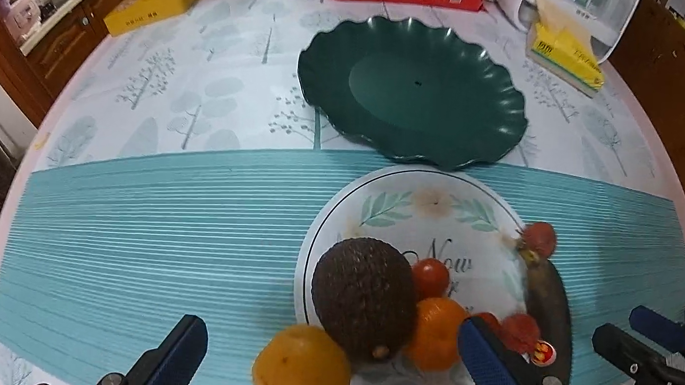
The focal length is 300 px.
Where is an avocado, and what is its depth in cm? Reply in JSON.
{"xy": [364, 298], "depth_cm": 14.6}
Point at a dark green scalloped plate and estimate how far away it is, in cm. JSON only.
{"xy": [405, 88], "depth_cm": 27.5}
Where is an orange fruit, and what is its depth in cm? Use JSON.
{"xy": [432, 349], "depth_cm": 15.8}
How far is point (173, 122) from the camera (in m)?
0.269
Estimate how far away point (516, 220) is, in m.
0.226
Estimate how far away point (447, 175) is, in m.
0.242
